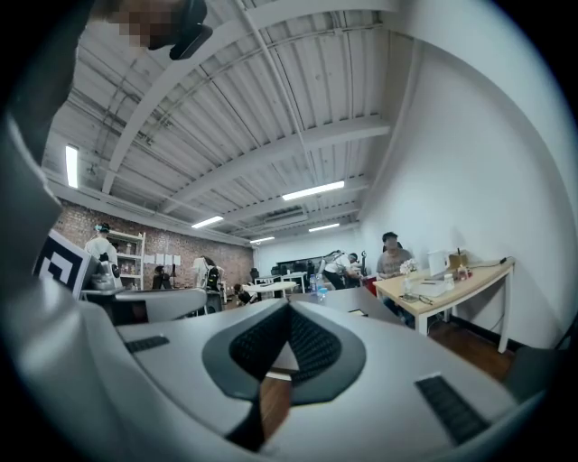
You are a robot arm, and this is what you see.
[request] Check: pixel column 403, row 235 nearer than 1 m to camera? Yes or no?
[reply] no
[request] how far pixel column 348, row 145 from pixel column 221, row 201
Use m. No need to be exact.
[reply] 3.5 m
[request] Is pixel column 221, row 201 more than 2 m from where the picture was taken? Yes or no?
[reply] yes
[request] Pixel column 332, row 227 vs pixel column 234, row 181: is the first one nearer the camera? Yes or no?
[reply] no
